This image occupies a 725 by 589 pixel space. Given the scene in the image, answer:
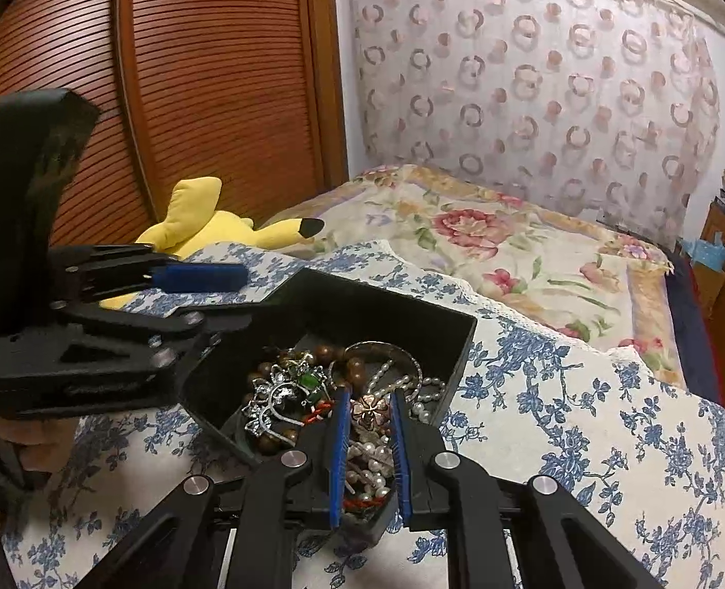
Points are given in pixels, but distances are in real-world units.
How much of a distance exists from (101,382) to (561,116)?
200.7cm

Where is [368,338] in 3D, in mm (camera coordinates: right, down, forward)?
(4, 31, 222)

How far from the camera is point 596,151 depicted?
129.8 cm

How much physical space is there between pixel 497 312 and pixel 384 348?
49.0 centimetres

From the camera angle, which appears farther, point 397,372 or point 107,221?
point 107,221

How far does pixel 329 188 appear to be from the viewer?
1365mm

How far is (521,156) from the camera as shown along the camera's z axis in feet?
5.224

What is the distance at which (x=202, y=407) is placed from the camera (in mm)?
167

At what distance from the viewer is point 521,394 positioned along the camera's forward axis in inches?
7.52

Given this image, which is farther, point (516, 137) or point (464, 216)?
point (516, 137)

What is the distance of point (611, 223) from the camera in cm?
145.6

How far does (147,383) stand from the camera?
82 mm

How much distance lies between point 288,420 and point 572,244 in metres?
1.059

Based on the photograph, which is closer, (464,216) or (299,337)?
(299,337)

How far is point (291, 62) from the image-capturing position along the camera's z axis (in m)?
0.921

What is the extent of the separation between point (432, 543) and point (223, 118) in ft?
3.487

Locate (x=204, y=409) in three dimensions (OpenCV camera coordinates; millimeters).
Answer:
(-98, 68, 168)
